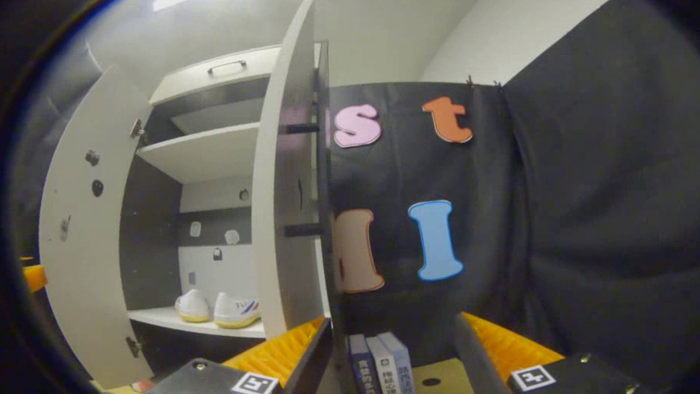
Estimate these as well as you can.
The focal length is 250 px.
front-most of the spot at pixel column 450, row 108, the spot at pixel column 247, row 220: the spot at pixel column 247, row 220
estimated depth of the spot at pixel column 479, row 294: 72 cm
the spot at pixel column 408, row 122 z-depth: 96 cm
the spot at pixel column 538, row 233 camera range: 68 cm
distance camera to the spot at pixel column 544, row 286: 61 cm
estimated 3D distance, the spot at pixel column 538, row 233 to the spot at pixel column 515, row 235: 9 cm
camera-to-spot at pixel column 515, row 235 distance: 75 cm
